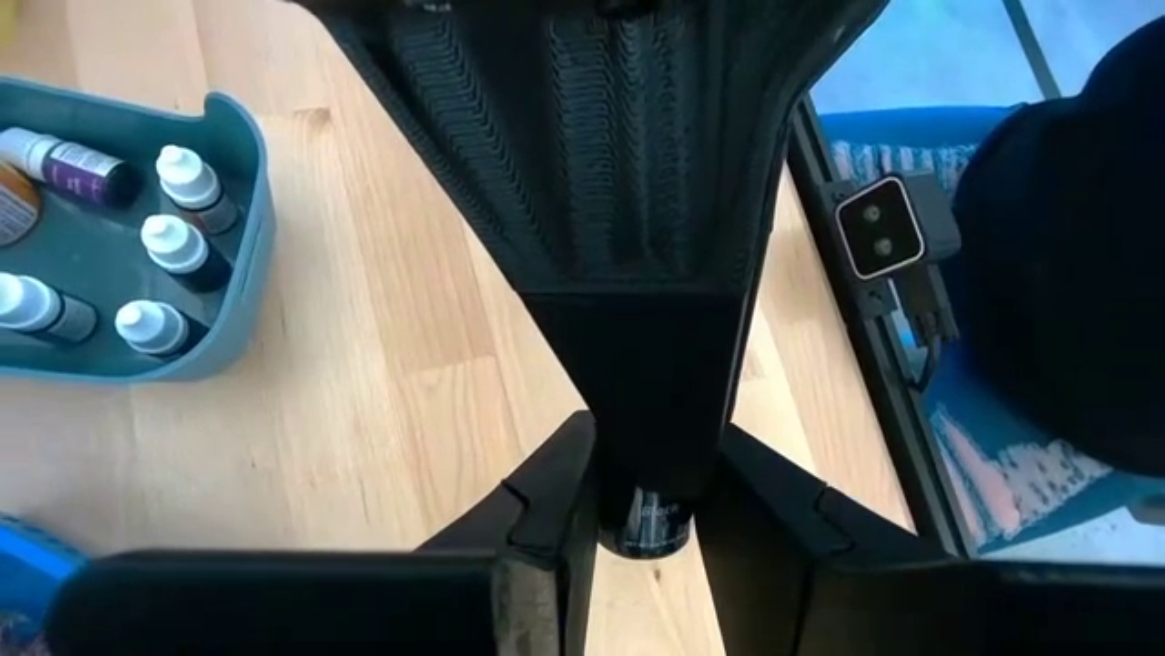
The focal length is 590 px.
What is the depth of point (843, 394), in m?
0.32
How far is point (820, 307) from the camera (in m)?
0.33
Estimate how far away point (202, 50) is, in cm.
26.9
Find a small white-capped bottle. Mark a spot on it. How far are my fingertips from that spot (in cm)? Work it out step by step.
Where the fingertips would meet: pixel (642, 437), depth ≈ 11.0 cm
Small white-capped bottle: pixel (192, 184), depth ≈ 20.9 cm
Forward = object depth - fingertip depth = 20.9 - 11.0 = 9.9 cm
Right of the fingertips ≈ -15.2 cm
Down from the fingertips ≈ -7.2 cm
Distance = √(forward² + right² + down²) = √(9.9² + (-15.2)² + (-7.2)²) = 19.5 cm
